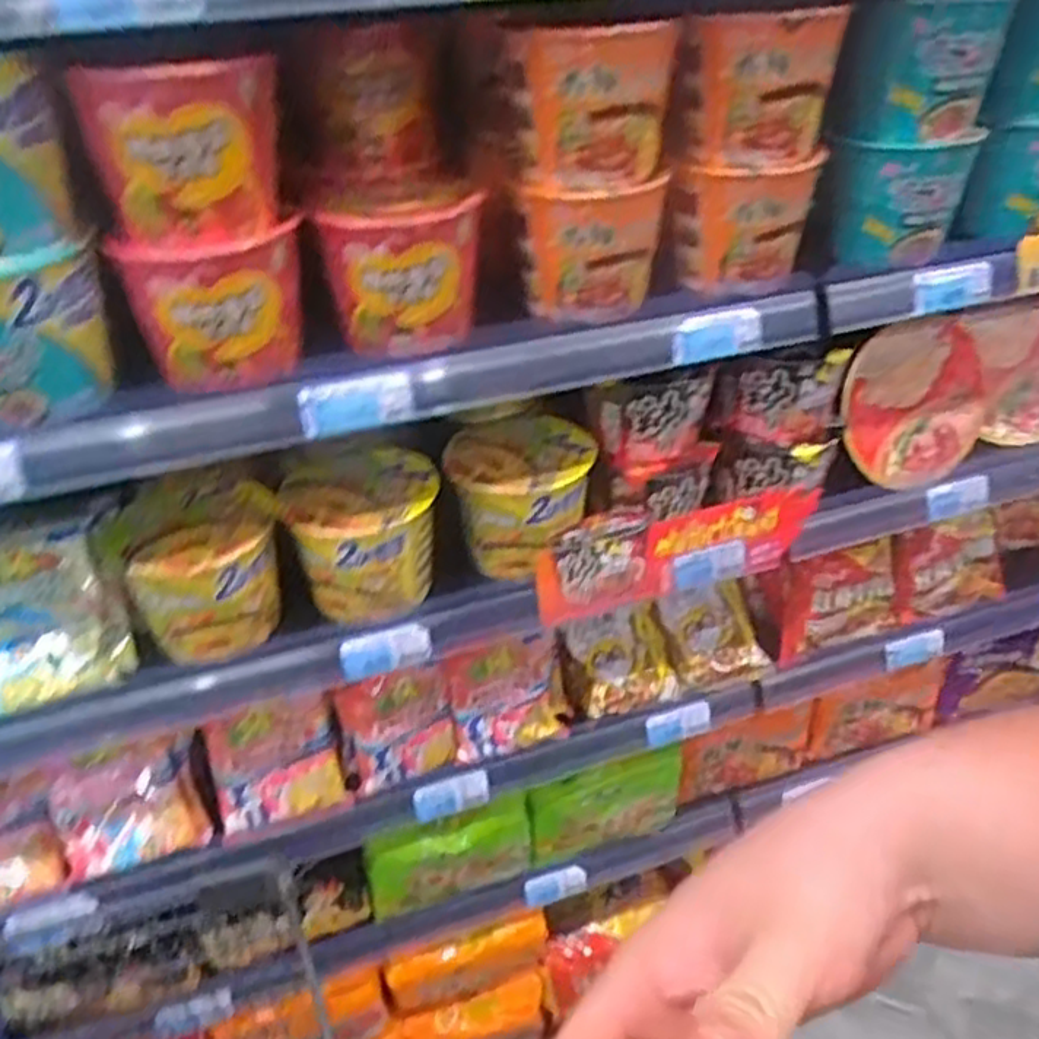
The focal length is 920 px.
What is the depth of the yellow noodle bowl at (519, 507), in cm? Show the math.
Opposite edges: (521, 415), (521, 581)
Real size ≈ 16.0 cm
Size in pixels = 581 - 415 = 166 px
Distance = focal length * real size / size in pixels = 920 * 16.0 / 166 = 88.7 cm
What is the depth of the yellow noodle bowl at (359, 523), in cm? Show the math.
Opposite edges: (359, 448), (359, 624)
Real size ≈ 16.3 cm
Size in pixels = 624 - 448 = 176 px
Distance = focal length * real size / size in pixels = 920 * 16.3 / 176 = 85.2 cm
